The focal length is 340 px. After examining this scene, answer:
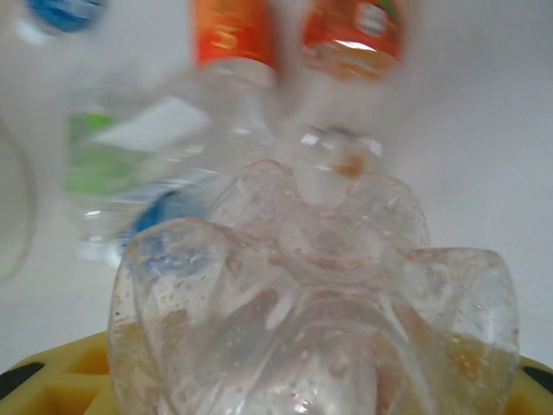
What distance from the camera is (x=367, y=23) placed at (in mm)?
185

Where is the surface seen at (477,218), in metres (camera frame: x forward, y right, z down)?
(0.212, 0.127, 0.007)

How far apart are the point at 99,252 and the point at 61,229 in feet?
0.424

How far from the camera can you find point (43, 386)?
0.186 feet

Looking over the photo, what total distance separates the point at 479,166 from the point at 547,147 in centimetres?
3.5

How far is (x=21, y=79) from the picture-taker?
1.486 feet

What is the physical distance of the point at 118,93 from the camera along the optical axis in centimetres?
36.5

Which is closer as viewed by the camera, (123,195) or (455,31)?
(455,31)

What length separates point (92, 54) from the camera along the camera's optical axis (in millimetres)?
384

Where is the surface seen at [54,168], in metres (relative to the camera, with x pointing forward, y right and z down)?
(0.422, -0.277, -0.049)

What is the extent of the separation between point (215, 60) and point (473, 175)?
7.23 inches

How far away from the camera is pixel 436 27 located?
0.725 ft

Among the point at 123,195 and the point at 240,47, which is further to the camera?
the point at 123,195

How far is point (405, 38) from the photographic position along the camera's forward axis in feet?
0.755

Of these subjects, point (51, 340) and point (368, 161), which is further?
point (51, 340)

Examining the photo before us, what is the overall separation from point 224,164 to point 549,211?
212mm

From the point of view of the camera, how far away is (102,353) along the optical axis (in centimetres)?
7.0
